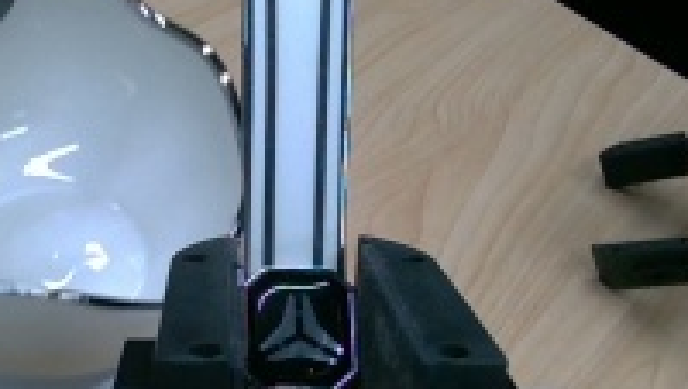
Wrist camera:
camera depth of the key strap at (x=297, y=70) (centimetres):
11
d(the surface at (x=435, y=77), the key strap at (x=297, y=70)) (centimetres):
35
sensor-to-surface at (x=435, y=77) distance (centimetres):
45
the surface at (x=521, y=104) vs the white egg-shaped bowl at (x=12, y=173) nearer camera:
white egg-shaped bowl at (x=12, y=173)
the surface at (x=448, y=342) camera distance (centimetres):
8
